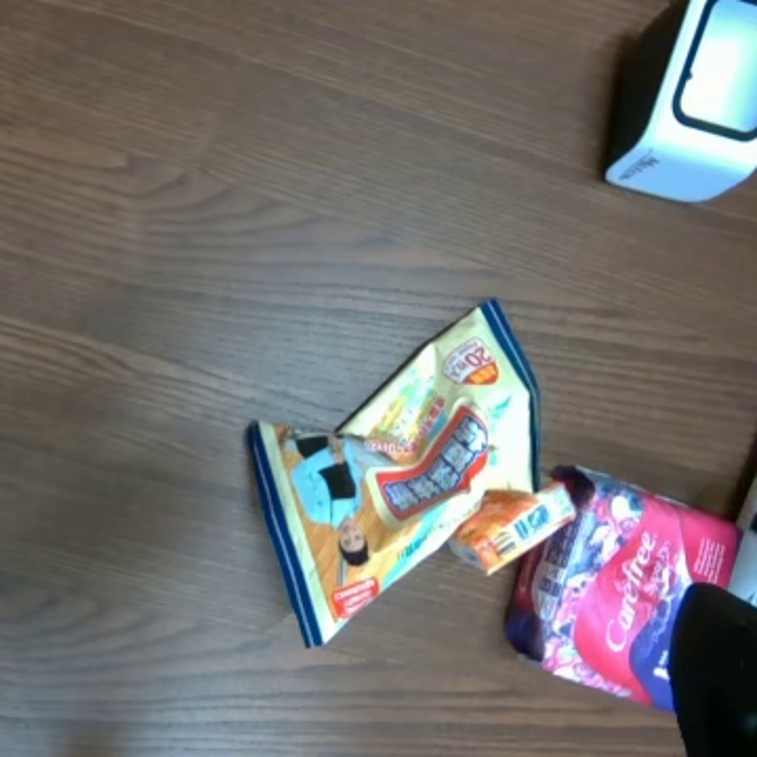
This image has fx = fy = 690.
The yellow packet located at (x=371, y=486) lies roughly 32.8 cm from the fingertips.
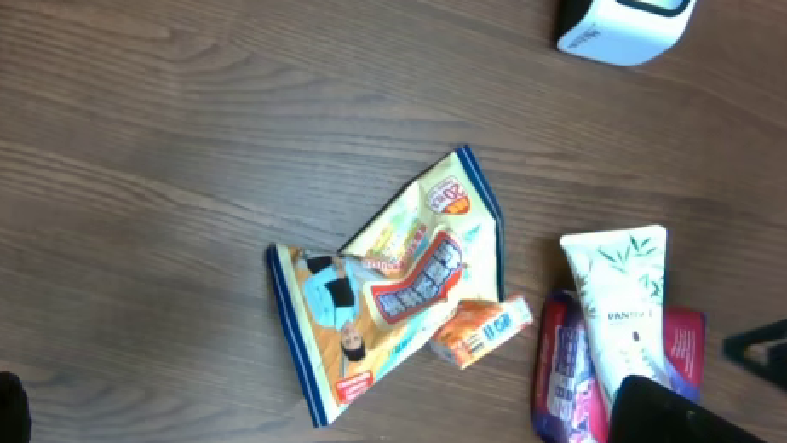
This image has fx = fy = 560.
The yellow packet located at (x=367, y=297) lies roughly 32.9 cm from the fingertips.
